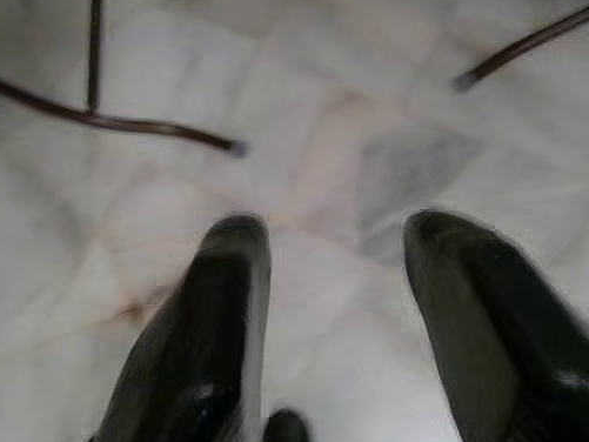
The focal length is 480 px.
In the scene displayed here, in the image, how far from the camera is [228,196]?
79.0 centimetres

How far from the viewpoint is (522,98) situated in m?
0.796

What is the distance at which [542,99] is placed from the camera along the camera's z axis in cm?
79.6

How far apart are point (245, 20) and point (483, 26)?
426mm

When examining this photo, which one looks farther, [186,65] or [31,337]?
[186,65]

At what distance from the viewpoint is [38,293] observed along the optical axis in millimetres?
791

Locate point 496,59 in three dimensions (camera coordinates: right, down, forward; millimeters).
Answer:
(321, -256, 751)

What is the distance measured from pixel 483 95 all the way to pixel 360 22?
0.252m

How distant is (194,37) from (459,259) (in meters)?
0.902

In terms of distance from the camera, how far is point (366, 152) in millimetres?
790

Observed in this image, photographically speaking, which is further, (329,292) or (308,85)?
(308,85)

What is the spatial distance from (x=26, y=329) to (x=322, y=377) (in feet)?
1.611

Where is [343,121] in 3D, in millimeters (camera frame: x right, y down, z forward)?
(84, -168, 807)

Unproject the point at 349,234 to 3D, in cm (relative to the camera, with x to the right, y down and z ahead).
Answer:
(8.6, 2.1, 74.4)

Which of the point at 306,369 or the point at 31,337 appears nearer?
the point at 306,369

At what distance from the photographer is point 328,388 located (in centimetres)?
67.2

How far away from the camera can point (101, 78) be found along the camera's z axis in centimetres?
87.9

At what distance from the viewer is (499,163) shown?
77.5 cm

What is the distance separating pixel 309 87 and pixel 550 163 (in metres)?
0.417

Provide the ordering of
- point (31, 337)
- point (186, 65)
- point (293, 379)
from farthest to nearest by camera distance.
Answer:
point (186, 65), point (31, 337), point (293, 379)

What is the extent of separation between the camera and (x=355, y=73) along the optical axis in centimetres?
82.6

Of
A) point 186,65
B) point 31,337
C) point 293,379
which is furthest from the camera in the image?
point 186,65

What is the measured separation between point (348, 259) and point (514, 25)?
0.505 m
